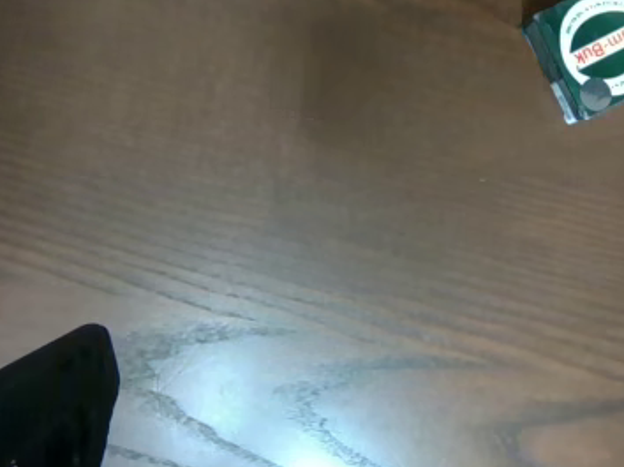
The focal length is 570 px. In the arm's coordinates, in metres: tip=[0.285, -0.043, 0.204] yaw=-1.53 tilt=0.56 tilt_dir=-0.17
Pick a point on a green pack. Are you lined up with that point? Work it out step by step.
Green pack: at (594, 37)
Where the gripper would land: (329, 256)
Gap right in the picture ≈ 0.138 m
Gap up in the picture ≈ 0.116 m
Picture right, in the arm's axes = (cos(yaw), sin(yaw)) = (cos(-1.53), sin(-1.53)) = (0.041, -0.999)
Picture up, in the arm's axes = (-sin(yaw), cos(yaw)) = (0.999, 0.041)
Move = gap right · picture right + gap up · picture up = 0.138 · (0.041, -0.999) + 0.116 · (0.999, 0.041) = (0.122, -0.133) m
Goal = tip + move = (0.285, -0.043) + (0.122, -0.133) = (0.407, -0.176) m
Length of the move = √(0.122² + (-0.133)²) = 0.180 m
Lined up (within 0.02 m)? 0.180 ≥ 0.02, so no
